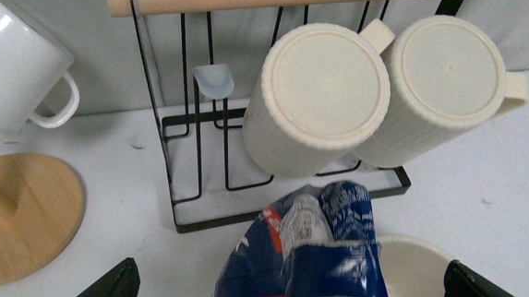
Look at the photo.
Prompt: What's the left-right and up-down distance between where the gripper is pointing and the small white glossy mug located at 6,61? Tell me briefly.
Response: It needs 15.0 centimetres to the left and 2.6 centimetres up.

